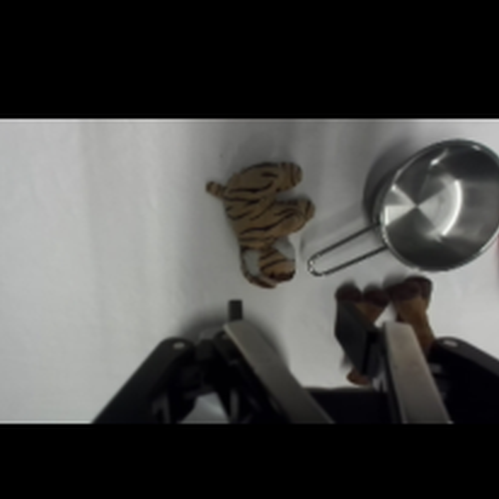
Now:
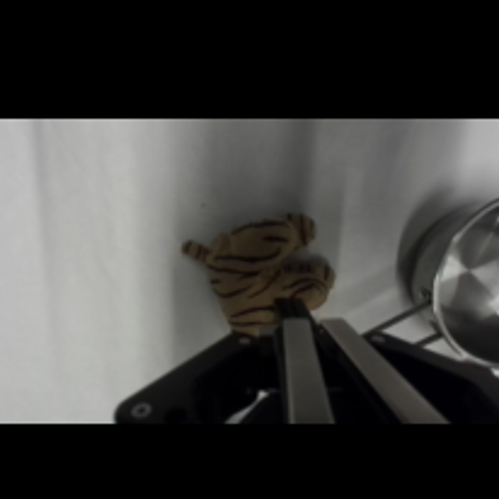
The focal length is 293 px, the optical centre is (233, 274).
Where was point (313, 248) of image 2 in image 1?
[300, 189]
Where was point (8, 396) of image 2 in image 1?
[84, 295]
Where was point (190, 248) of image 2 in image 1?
[211, 187]
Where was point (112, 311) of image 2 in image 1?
[156, 234]
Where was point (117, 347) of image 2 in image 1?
[159, 261]
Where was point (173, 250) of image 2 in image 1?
[198, 188]
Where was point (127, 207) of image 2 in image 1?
[166, 157]
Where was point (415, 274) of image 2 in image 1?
[374, 208]
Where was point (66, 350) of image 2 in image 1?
[124, 262]
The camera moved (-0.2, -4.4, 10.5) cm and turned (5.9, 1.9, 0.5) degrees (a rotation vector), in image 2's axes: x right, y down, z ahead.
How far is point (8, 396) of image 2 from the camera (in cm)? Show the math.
Same point in image 1: (84, 295)
Lens distortion: small
Corrected for the turn = (84, 295) rotated by (-5.9, -1.9, -0.5) degrees = (70, 328)
Parallax in y = 328 − 396 = -68 px
Pixels from centre = 328 − 274 = 54 px
Depth = (focal length × move down − pixels from centre × move ahead) ÷ parallax = (293 × (-4.4) − 54 × 10.5) ÷ (-68) = (-1289.2 − 567) ÷ (-68) = -1856.2 ÷ (-68) = 27.3 cm
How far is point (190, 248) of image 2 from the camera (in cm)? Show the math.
Same point in image 1: (211, 187)
Lens distortion: small
Corrected for the turn = (211, 187) rotated by (-5.9, -1.9, -0.5) degrees = (201, 219)
Parallax in y = 219 − 248 = -29 px
Pixels from centre = 219 − 274 = -55 px
Depth = (focal length × move down − pixels from centre × move ahead) ÷ parallax = (293 × (-4.4) − (-55) × 10.5) ÷ (-29) = (-1289.2 − (-577.5)) ÷ (-29) = -711.7 ÷ (-29) = 24.5 cm
